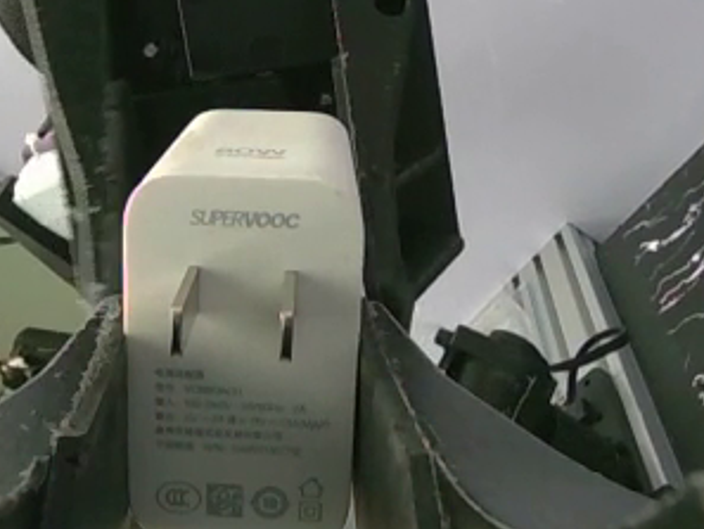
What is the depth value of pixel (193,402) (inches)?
4.9 inches
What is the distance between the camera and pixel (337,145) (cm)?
14.1 centimetres
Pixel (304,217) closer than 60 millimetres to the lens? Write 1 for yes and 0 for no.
0
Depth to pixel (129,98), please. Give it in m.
0.201 metres
